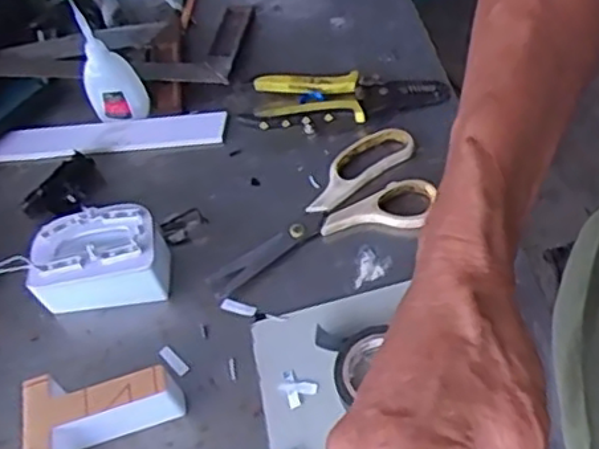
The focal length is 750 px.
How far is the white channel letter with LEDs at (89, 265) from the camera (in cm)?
52.5
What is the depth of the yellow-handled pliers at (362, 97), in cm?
63.5
